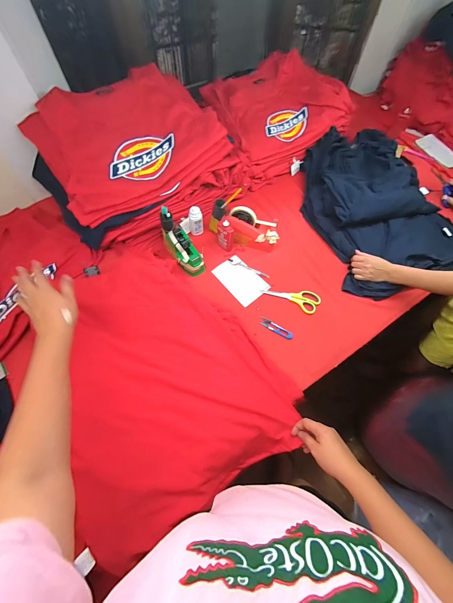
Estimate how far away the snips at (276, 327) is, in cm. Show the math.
Edges: (260, 320), (292, 337)
Real size across the line of sight ≈ 10.8 cm
Apparent size = √((292 - 260)² + (337 - 320)²) = 36 px
Focal length ≈ 240 px
Depth = focal length · real size / apparent size = 240 · 10.8 / 36 = 72.0 cm
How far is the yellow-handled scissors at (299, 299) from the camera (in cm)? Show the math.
Edges: (263, 291), (312, 314)
Real size across the line of sight ≈ 17.2 cm
Apparent size = √((312 - 263)² + (314 - 291)²) = 54 px
Depth = focal length · real size / apparent size = 240 · 17.2 / 54 = 76.4 cm
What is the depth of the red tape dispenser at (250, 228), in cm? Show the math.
Edges: (226, 216), (276, 244)
Real size across the line of sight ≈ 18.9 cm
Apparent size = √((276 - 226)² + (244 - 216)²) = 57 px
Depth = focal length · real size / apparent size = 240 · 18.9 / 57 = 79.6 cm
